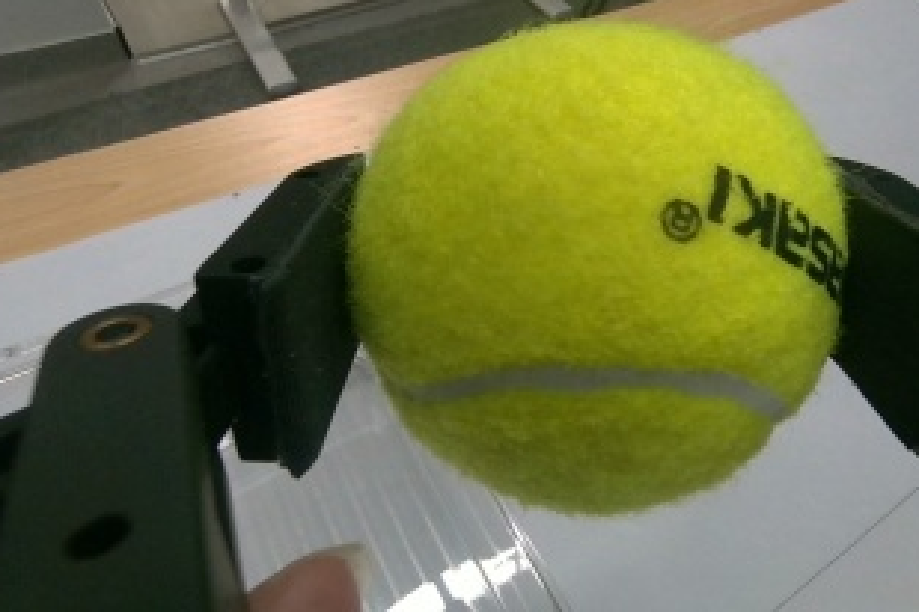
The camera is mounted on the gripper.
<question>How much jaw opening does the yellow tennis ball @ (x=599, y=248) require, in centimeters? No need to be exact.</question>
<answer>Around 7 cm, I'd say.</answer>
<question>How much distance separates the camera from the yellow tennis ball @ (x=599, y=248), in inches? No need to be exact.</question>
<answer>The camera is 3 in from the yellow tennis ball @ (x=599, y=248).</answer>
